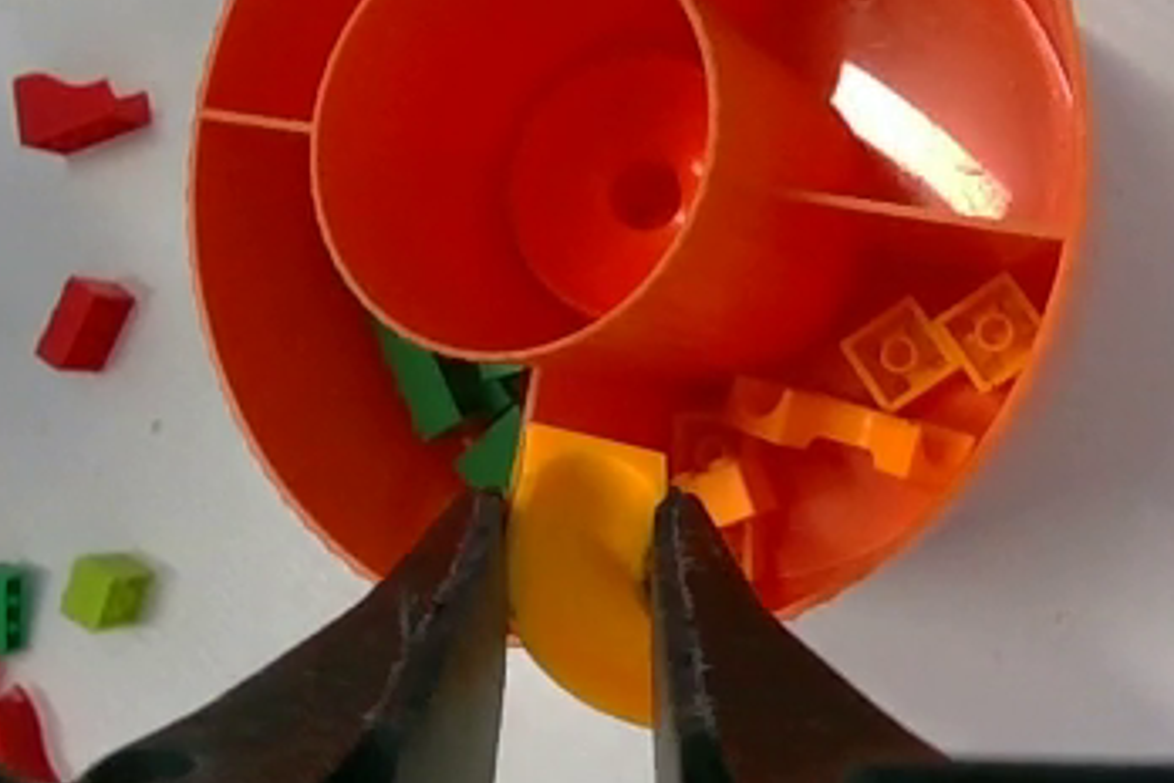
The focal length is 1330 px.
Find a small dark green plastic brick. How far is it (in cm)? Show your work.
Location: (5, 582)
Endpoints: (6, 565), (6, 653)
Size in the image = 653 − 565 = 88 px
True size ≈ 2.5 cm
Distance from the camera = focal length × true size / size in the image = 1330 × 2.5 / 88 = 37.8 cm
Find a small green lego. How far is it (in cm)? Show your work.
Location: (109, 585)
Endpoints: (65, 592), (150, 592)
Size in the image = 150 − 65 = 85 px
True size ≈ 2.1 cm
Distance from the camera = focal length × true size / size in the image = 1330 × 2.1 / 85 = 32.9 cm
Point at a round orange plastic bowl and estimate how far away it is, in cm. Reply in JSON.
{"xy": [649, 75], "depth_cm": 23.6}
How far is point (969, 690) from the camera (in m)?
0.268
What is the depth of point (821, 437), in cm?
24.0
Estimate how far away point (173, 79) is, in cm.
35.3
